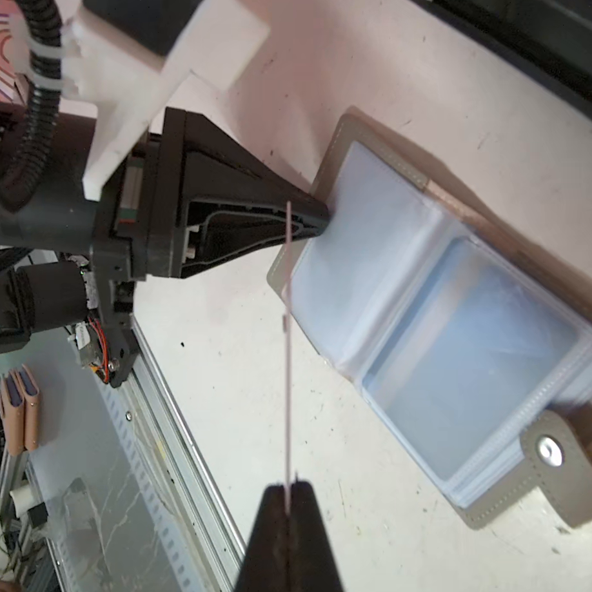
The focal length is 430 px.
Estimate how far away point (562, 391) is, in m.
0.159
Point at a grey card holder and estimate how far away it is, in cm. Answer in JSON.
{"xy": [496, 358], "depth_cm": 17.1}
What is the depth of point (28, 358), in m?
0.689
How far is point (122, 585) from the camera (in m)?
0.505
